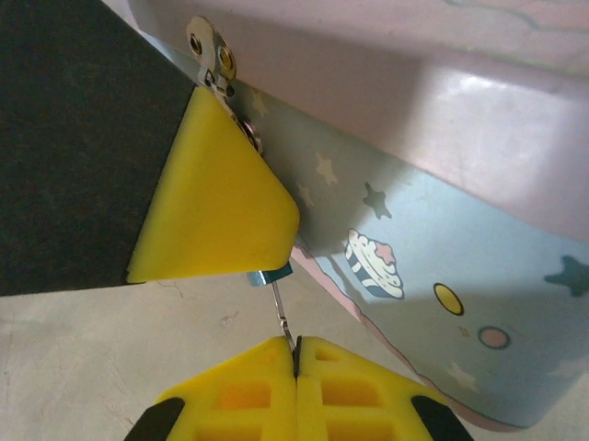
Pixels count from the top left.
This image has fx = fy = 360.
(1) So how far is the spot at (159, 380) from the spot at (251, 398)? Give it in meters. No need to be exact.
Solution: About 0.14 m apart.
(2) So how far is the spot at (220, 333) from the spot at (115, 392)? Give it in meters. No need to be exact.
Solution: About 0.07 m apart.
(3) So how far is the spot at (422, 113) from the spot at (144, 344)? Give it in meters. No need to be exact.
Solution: About 0.20 m apart.
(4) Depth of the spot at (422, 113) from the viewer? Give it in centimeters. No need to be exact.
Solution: About 5 cm from the camera.
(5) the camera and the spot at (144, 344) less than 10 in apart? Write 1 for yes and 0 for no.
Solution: 1
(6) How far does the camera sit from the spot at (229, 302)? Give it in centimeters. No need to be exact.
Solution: Depth: 19 cm.
